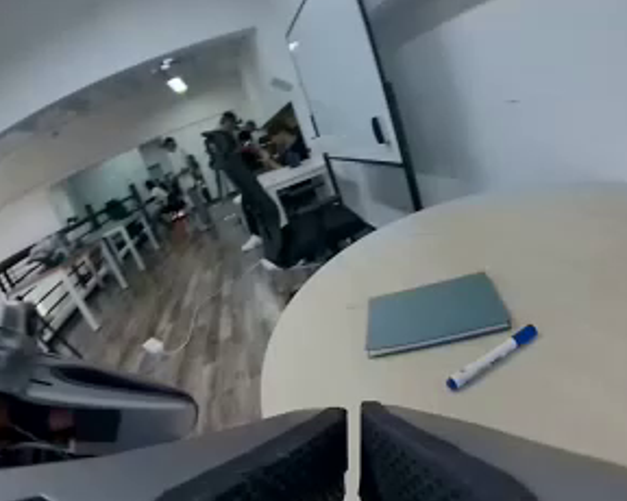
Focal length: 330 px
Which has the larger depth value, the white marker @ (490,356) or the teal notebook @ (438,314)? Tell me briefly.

Probably the teal notebook.

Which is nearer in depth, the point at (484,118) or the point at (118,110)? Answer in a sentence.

The point at (484,118) is nearer the lens.

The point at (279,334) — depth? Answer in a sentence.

The depth is 26.6 inches.

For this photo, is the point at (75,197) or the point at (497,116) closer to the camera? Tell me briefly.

Going with the point at (497,116).

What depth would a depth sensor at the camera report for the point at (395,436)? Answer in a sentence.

The point at (395,436) sits about 3.2 inches away.

